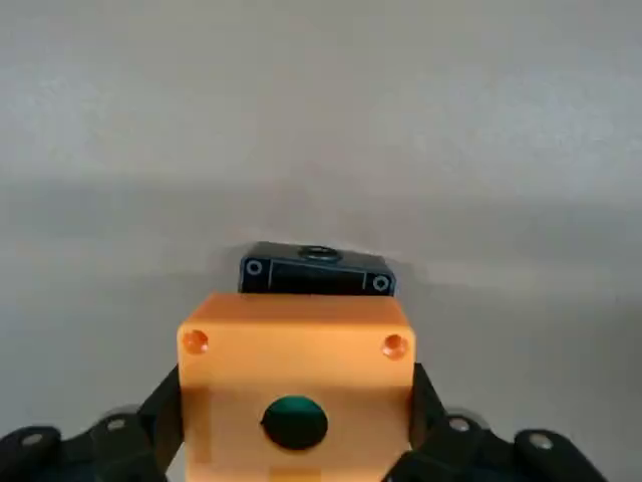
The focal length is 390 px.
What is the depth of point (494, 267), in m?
0.207
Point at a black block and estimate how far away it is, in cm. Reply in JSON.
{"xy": [316, 272], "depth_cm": 17.3}
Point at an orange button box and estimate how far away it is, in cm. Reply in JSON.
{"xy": [296, 336], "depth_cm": 12.3}
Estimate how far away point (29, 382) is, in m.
0.220
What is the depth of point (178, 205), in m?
0.200
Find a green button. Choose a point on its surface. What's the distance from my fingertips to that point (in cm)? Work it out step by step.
Where the fingertips would meet: at (302, 373), depth ≈ 15.6 cm
Green button: at (296, 420), depth ≈ 12.8 cm
Ahead = object depth - fingertip depth = 12.8 - 15.6 = -2.8 cm
Right of the fingertips ≈ 0.0 cm
Down from the fingertips ≈ 0.7 cm
Distance = √(ahead² + right² + down²) = √((-2.8)² + 0.0² + 0.7²) = 2.9 cm
